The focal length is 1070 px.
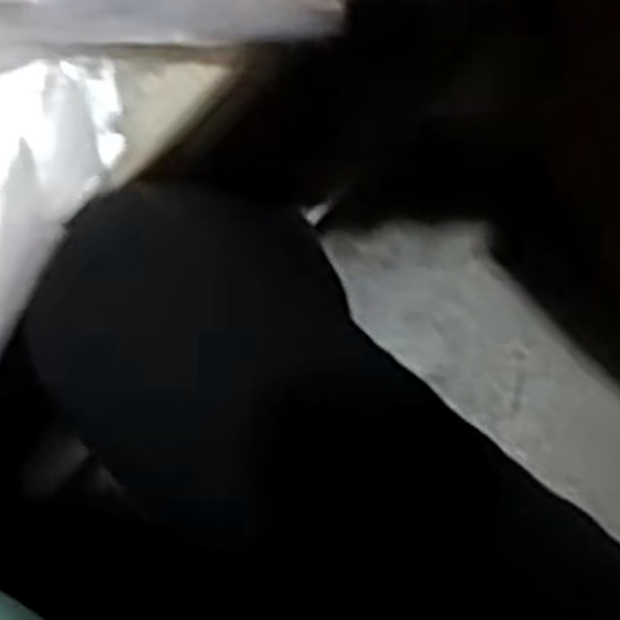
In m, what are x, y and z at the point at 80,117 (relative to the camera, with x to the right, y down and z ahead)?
(-0.107, -0.088, 0.514)

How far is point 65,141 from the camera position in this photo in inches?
20.04

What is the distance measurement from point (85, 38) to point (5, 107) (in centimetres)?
5.2

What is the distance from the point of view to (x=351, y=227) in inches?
44.89

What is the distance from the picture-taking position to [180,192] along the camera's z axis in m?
0.483

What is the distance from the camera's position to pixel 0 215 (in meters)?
0.505

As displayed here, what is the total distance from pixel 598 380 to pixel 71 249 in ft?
2.443

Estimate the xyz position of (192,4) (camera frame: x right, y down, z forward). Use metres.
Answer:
(-0.052, -0.131, 0.491)

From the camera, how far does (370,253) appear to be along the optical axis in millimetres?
1144

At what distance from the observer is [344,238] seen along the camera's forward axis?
1139 mm

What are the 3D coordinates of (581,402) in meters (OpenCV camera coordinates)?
(0.278, 0.097, 1.102)

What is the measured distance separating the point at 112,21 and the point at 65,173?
0.070 m

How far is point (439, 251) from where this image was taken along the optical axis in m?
1.131

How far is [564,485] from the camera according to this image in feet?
3.573

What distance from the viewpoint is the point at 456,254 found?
1.126m
